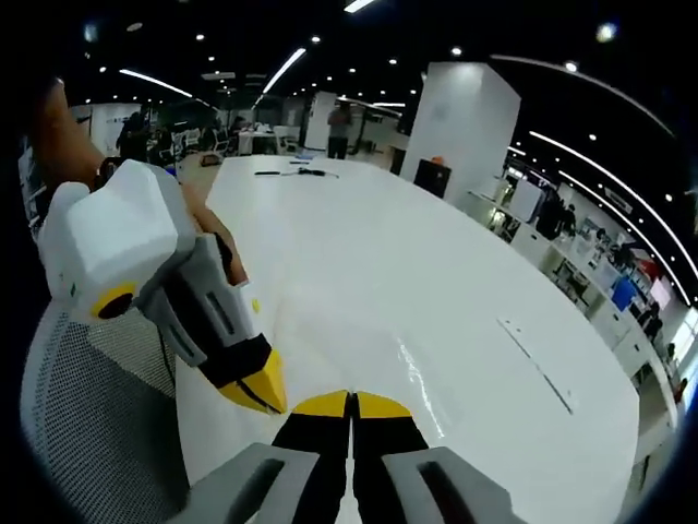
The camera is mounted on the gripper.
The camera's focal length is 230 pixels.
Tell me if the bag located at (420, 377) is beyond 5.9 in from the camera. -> Yep.
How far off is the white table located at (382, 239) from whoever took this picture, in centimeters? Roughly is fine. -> Roughly 60 cm.
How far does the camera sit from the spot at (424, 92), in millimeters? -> 2217 mm.
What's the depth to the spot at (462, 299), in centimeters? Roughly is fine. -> Estimated at 46 cm.
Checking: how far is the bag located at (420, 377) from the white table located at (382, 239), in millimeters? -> About 390 mm, straight-line.
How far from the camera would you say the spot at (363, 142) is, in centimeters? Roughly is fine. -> 489 cm, roughly.
